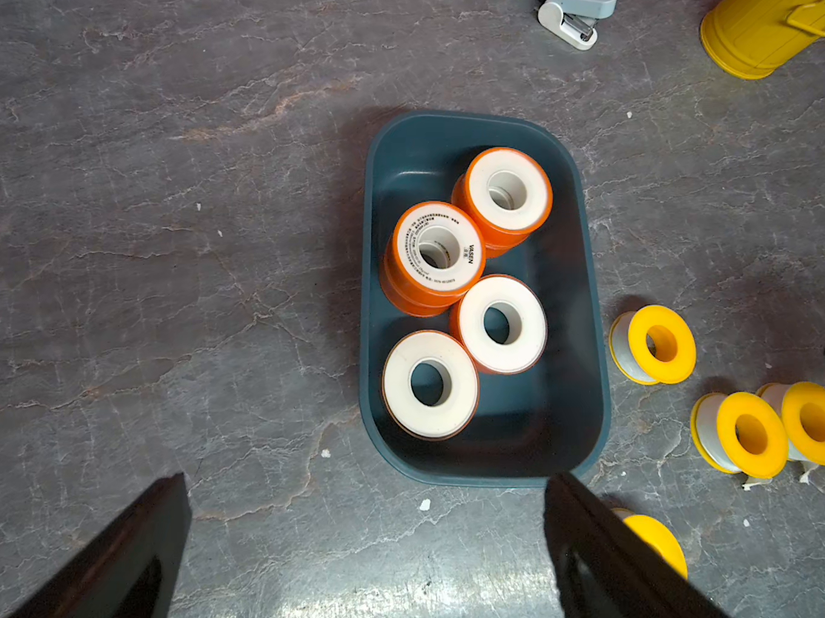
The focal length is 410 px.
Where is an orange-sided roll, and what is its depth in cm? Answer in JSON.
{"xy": [503, 192], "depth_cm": 33.5}
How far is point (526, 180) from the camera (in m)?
0.320
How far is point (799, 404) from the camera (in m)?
0.323
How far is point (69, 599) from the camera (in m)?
0.062
